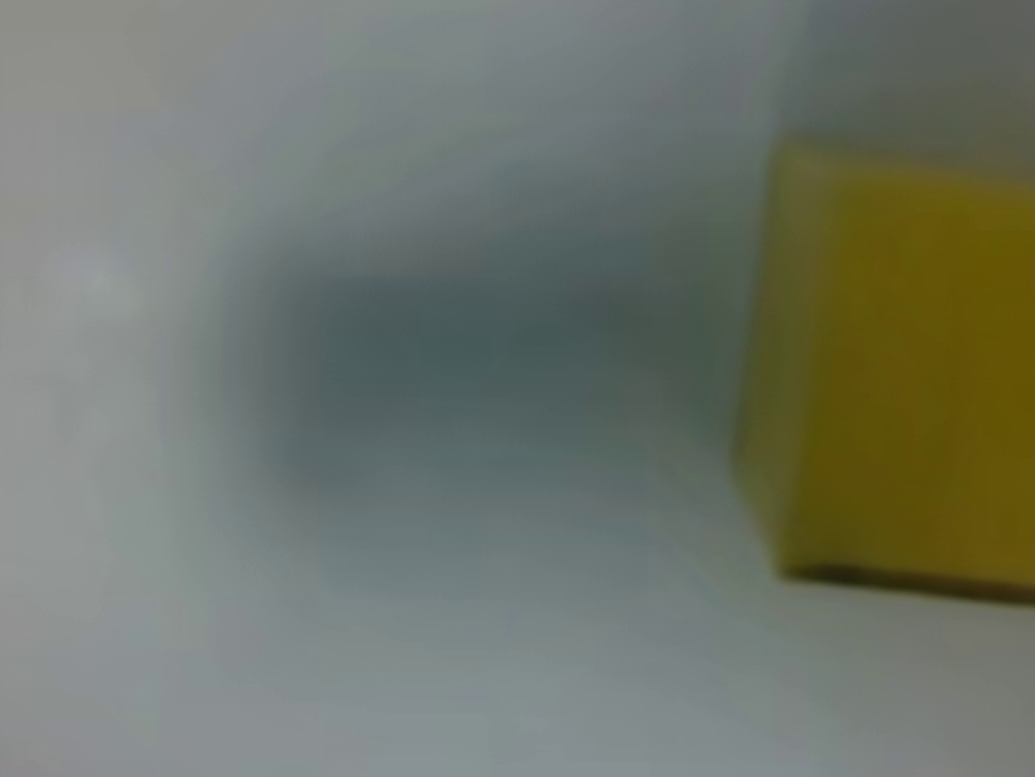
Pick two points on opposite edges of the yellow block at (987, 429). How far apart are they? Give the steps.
Real size ≈ 3.8 cm
Opposite edges: (964, 596), (1023, 180)
Size in pixels = sqrt((1023 - 964)^2 + (596 - 180)^2) = 420 px
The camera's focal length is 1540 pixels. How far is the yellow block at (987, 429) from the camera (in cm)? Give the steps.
Depth = focal length * real size / size in pixels = 1540 * 3.8 / 420 = 13.9 cm
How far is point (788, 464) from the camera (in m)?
0.15
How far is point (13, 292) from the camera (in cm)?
18.4
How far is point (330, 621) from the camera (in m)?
0.19
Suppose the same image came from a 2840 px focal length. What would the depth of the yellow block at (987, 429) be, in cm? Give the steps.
Depth = focal length * real size / size in pixels = 2840 * 3.8 / 420 = 25.7 cm
